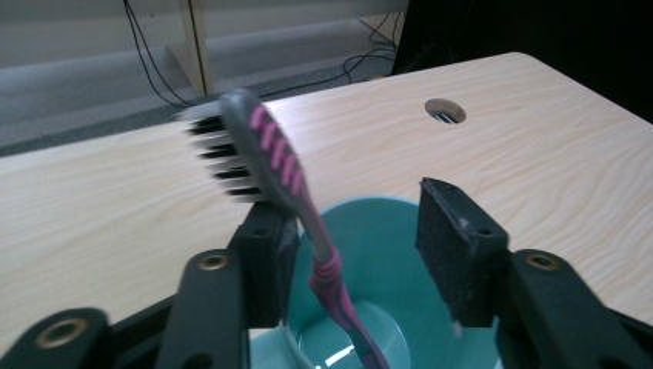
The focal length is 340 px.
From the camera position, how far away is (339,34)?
6.448 feet

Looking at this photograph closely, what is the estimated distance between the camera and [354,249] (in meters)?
0.18

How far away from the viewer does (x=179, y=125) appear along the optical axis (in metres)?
0.33

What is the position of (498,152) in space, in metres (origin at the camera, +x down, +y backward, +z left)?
(-0.034, -0.353, -0.181)

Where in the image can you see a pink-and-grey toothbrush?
(298, 208)

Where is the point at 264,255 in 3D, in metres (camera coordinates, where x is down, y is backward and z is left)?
(0.016, -0.074, 0.014)

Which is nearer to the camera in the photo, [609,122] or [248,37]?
[609,122]

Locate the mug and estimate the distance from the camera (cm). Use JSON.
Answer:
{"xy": [385, 308], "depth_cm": 21.1}

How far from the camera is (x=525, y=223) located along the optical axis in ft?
0.95

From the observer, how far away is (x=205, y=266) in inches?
2.71

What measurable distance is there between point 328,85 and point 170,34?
72.3cm

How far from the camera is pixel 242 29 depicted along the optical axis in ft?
4.40

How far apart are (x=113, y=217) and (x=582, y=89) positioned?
0.59 m

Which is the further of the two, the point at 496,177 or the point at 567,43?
the point at 567,43

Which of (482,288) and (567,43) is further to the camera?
(567,43)

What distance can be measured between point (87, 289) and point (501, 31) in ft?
4.55

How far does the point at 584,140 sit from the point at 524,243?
0.670ft

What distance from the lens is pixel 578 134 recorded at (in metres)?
0.39

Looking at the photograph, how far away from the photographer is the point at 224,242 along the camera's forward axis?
0.801 ft
